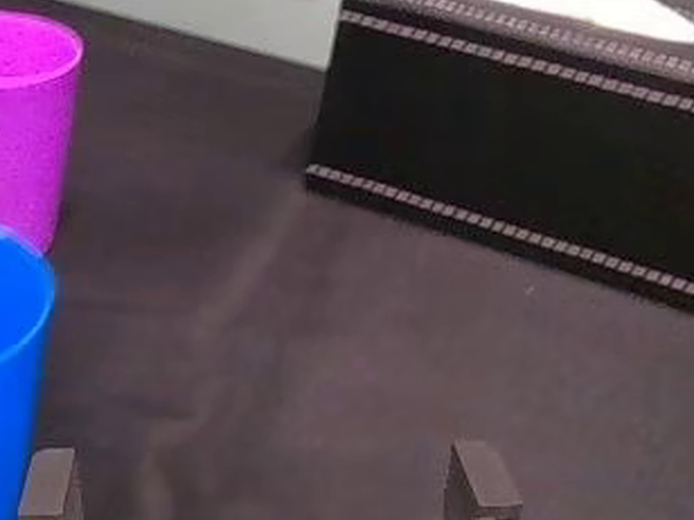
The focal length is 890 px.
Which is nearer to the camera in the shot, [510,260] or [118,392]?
[118,392]

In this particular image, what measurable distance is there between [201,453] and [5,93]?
0.133m

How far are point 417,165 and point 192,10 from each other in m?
0.514

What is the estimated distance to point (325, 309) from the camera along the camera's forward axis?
1.142ft

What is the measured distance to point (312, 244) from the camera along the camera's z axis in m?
0.385

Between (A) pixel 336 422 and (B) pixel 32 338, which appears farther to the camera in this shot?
(A) pixel 336 422

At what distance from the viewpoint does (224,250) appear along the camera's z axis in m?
0.367

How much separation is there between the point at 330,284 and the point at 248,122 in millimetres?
143

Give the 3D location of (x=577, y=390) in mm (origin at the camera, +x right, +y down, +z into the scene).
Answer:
(83, 48, 338)

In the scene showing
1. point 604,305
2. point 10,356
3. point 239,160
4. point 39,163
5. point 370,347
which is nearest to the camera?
point 10,356

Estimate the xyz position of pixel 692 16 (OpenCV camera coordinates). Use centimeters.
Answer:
(14.8, -10.5, 41.4)

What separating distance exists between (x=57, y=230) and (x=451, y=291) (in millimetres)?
165

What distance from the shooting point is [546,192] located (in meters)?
0.387

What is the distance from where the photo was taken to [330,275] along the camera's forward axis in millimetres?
368

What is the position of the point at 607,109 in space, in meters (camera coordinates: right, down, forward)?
(0.098, -0.058, 0.362)

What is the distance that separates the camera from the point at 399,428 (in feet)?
0.986

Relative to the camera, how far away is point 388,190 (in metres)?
0.409

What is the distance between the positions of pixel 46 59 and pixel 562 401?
0.751 ft

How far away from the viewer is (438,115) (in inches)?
15.10

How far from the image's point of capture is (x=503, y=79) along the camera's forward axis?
367mm

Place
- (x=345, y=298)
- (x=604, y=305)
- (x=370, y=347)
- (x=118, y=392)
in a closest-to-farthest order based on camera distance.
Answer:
(x=118, y=392) < (x=370, y=347) < (x=345, y=298) < (x=604, y=305)

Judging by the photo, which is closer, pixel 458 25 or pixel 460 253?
pixel 458 25

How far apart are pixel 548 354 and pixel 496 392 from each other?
3.7 centimetres
